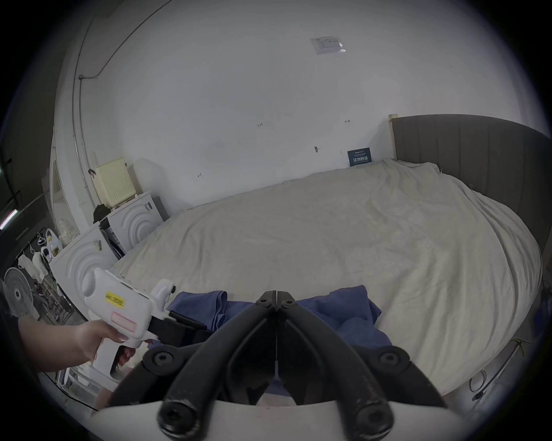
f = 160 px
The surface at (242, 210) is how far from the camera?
0.839 m
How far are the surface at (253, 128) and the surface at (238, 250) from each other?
0.928 m
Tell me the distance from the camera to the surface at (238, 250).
0.508 m
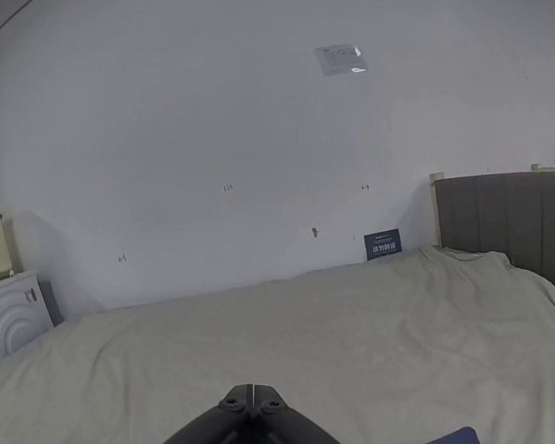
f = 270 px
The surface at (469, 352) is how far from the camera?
0.387 m
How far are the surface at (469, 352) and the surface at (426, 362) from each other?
0.089 m
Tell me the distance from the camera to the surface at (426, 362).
0.404 m
